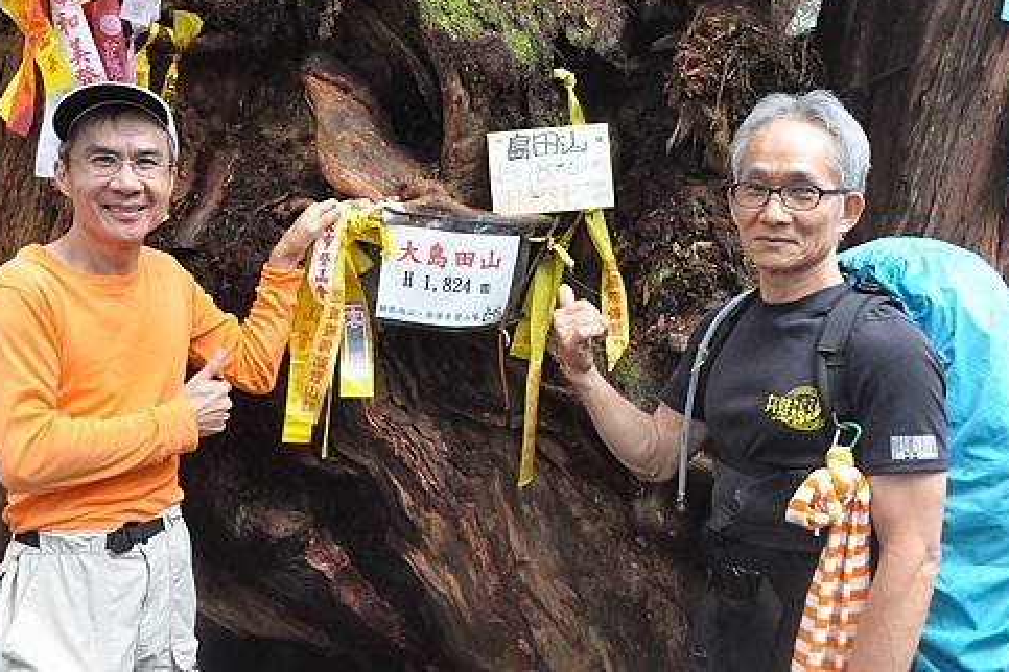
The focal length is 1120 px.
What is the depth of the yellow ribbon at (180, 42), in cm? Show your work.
Edges: (187, 10), (171, 101)
True span ≈ 27.6 cm
Span in the image = √((187 - 171)² + (101 - 10)²) = 92 px
Distance from the camera = focal length · true span / span in the image = 1120 · 27.6 / 92 = 336.0 cm
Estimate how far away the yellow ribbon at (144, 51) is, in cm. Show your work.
Edges: (153, 23), (141, 86)
True span ≈ 18.6 cm
Span in the image = √((153 - 141)² + (86 - 23)²) = 64 px
Distance from the camera = focal length · true span / span in the image = 1120 · 18.6 / 64 = 325.5 cm
